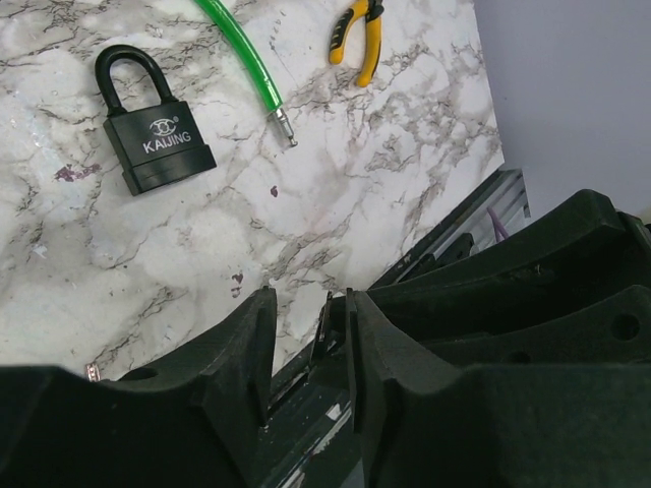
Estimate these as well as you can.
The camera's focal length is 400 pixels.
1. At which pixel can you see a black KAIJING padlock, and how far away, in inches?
(158, 143), 9.7 in
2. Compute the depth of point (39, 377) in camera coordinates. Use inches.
It's about 1.4 in away.
